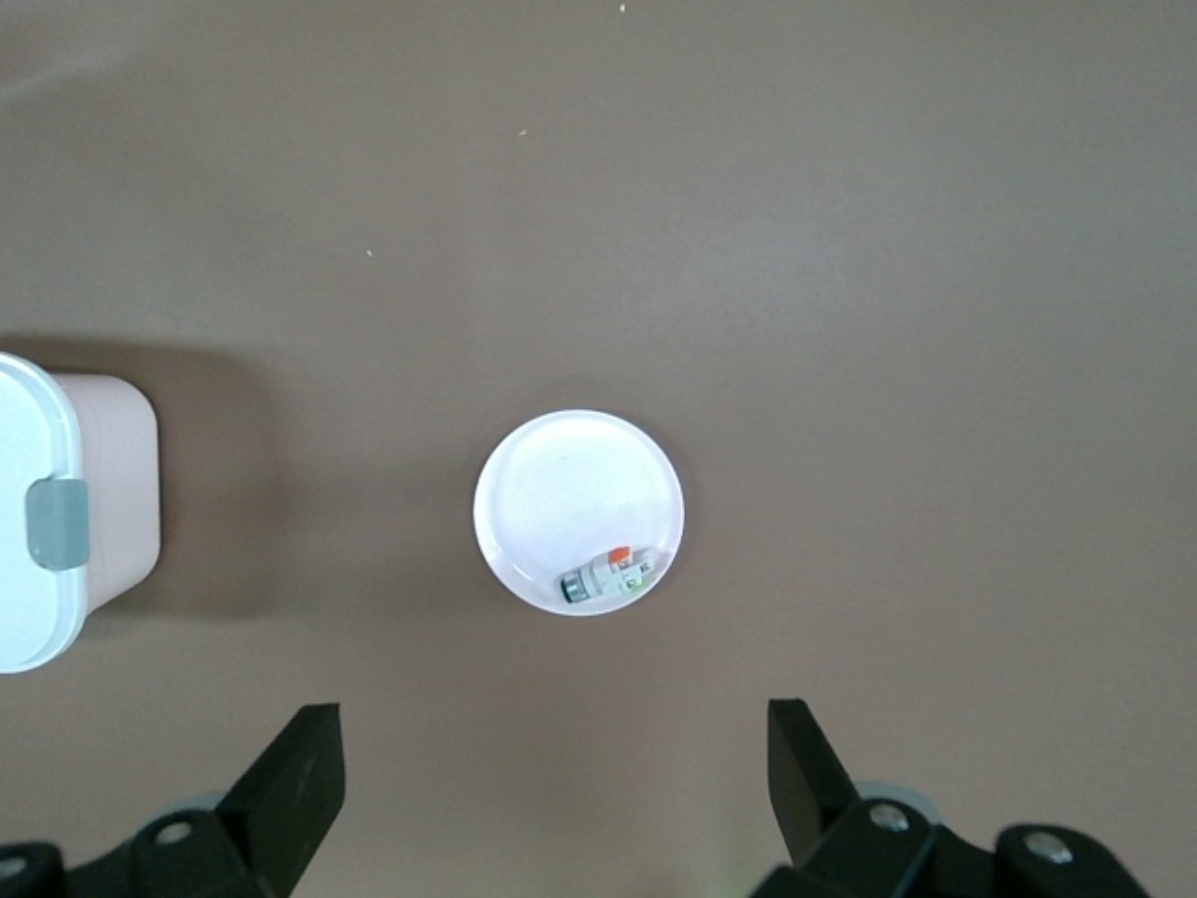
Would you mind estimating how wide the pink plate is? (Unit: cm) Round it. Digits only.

19

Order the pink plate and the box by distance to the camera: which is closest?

box

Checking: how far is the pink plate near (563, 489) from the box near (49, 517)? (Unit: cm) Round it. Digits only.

38

